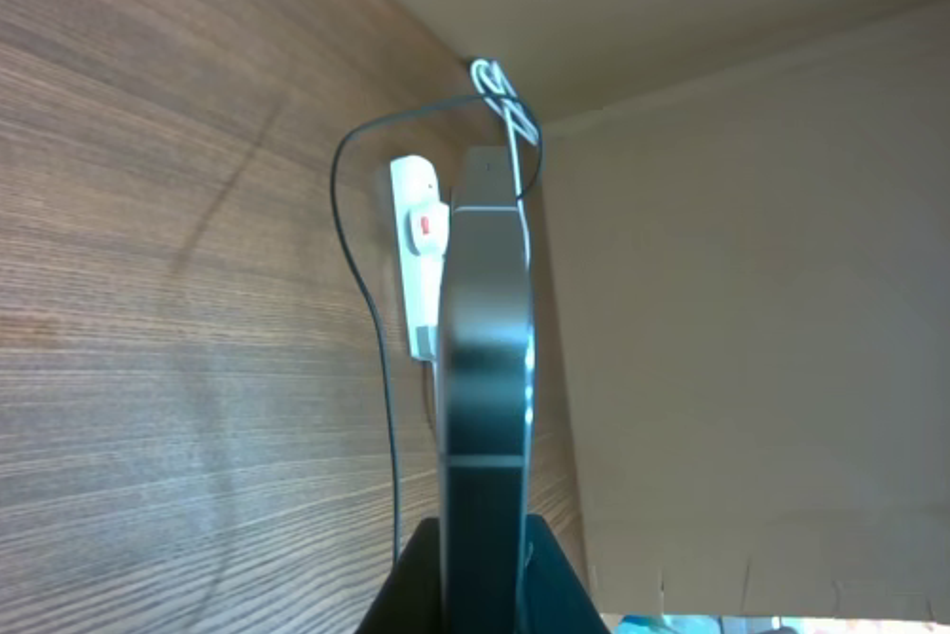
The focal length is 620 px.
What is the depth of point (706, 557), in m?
0.883
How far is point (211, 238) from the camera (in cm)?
41.1
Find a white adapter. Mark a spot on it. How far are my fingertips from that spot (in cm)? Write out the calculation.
Where the fingertips would meet: at (476, 549), depth ≈ 9.5 cm
White adapter: at (420, 213), depth ≈ 58.4 cm
Ahead = object depth - fingertip depth = 58.4 - 9.5 = 48.9 cm
Right of the fingertips ≈ -5.9 cm
Down from the fingertips ≈ -14.6 cm
Distance = √(ahead² + right² + down²) = √(48.9² + (-5.9)² + (-14.6)²) = 51.4 cm
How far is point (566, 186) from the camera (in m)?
0.994
